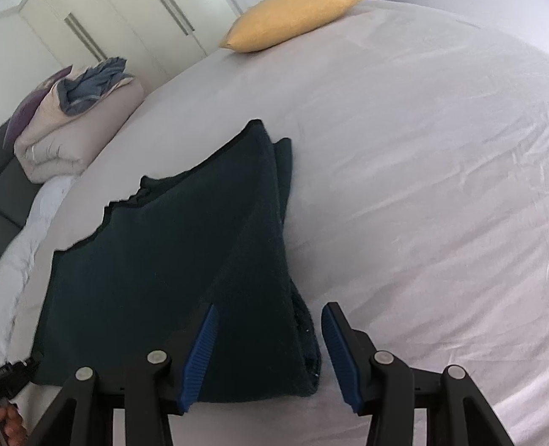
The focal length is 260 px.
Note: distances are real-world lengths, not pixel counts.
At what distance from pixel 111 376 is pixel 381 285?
13.8 cm

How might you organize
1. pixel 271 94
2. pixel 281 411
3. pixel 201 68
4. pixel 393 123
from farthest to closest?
pixel 201 68 > pixel 271 94 > pixel 393 123 > pixel 281 411

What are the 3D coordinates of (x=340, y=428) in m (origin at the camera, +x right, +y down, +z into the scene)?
(0.034, 0.102, 0.098)

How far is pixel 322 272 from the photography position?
0.524 feet

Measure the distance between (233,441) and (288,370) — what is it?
0.196 feet

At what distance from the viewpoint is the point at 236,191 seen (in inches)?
8.83

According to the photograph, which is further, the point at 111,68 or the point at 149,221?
the point at 111,68

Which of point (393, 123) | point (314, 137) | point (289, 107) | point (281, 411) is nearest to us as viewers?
point (281, 411)

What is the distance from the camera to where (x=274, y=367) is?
12.6 cm

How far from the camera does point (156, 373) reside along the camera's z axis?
2.50 inches

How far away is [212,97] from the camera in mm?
515

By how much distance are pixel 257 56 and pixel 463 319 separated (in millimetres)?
720

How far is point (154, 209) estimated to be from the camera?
27.7 centimetres

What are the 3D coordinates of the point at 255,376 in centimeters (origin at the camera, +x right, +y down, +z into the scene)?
(-1.0, 8.5, 12.7)

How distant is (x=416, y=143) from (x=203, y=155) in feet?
0.879

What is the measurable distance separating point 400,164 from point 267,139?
0.129m

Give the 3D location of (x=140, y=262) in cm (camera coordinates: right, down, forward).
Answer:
(-13.3, 3.8, 23.2)

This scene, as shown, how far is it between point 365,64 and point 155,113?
28.44 inches

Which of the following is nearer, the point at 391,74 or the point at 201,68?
the point at 391,74

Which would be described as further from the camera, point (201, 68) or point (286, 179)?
point (201, 68)

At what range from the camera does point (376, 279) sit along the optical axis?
141 millimetres

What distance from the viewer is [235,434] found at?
115 mm

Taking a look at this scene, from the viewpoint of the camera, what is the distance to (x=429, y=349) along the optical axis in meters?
0.103
